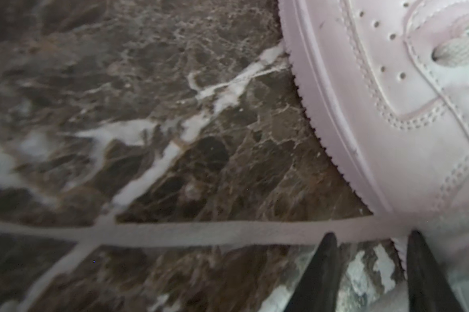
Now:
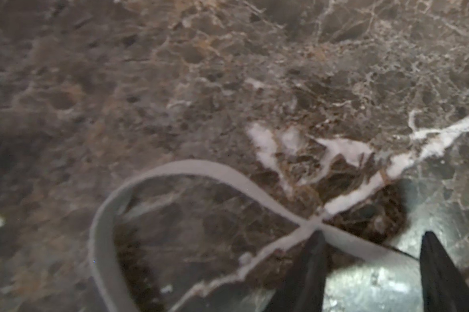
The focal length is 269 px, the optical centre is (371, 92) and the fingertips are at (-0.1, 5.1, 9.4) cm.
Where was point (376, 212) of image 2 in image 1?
[183, 181]
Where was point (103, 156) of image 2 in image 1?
out of view
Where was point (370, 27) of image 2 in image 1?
[109, 8]
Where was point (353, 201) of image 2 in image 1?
[150, 181]
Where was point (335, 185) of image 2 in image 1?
[120, 173]
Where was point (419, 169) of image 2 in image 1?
[218, 124]
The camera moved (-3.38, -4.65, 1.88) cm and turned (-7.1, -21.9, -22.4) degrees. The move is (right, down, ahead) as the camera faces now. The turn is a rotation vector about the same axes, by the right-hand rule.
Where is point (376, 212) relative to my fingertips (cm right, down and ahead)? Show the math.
Match in image 1: (183, 181)
Lens distortion: small
Corrected for the turn = (183, 181) rotated by (7.1, 21.9, 22.4) degrees = (299, 88)
Parallax in y = 88 - 212 = -124 px
Pixels from centre = 88 - 92 = -4 px
Depth = (focal length * move down - pixels from centre * move ahead) / parallax = (269 * (-4.65) - (-4) * 1.88) / (-124) = (-1250.85 - (-7.52)) / (-124) = -1243.33 / (-124) = 10.0 cm
Right of the camera ≈ 0.2 cm
Down from the camera ≈ 4.2 cm
Offset = (right, down, depth) - fingertips = (0.2, 4.2, 10.0) - (-0.1, 5.1, 9.4) = (0.3, -0.9, 0.6) cm
Between the fingers? maybe
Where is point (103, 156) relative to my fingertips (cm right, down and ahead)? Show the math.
Match in image 1: out of view, so can't triangulate
Depth ≈ 8.7 cm
Right of the camera ≈ -8.6 cm
Down from the camera ≈ 1.9 cm
Offset = (right, down, depth) - fingertips = (-8.6, 1.9, 8.7) - (-0.1, 5.1, 9.4) = (-8.5, -3.2, -0.7) cm
Between the fingers? no
